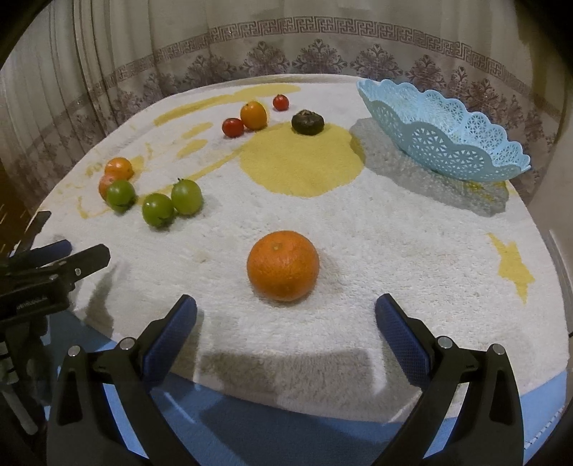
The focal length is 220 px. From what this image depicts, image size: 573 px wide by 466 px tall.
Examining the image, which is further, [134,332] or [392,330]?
[134,332]

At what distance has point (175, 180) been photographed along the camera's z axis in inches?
8.41

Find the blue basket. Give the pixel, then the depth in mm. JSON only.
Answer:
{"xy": [448, 143], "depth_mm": 115}

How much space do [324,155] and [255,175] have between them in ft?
0.24

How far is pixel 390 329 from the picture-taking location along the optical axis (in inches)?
3.45

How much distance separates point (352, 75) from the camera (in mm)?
476

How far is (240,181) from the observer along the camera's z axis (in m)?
0.20

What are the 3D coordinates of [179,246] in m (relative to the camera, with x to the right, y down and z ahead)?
(-0.081, 0.009, 0.155)

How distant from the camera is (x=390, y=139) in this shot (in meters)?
0.21

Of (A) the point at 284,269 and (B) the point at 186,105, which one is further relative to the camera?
(B) the point at 186,105

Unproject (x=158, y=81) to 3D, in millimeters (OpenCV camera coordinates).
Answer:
(-420, -508, 508)

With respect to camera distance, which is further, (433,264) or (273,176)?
(273,176)

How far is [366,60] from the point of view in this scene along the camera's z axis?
427 mm

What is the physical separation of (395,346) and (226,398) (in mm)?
88

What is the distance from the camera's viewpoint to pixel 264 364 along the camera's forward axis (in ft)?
0.33

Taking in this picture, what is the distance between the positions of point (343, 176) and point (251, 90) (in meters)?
0.37

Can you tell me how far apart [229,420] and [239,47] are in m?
0.71

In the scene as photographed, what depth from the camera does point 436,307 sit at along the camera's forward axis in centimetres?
10.0
